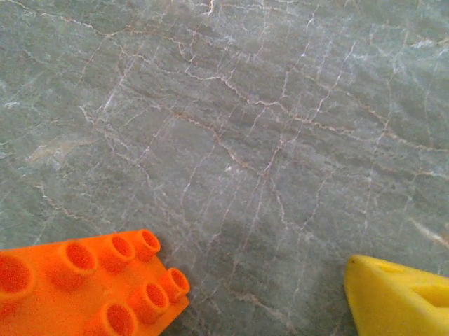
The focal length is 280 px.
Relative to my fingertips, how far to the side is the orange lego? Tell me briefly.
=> It comes to 1.2 inches to the left.
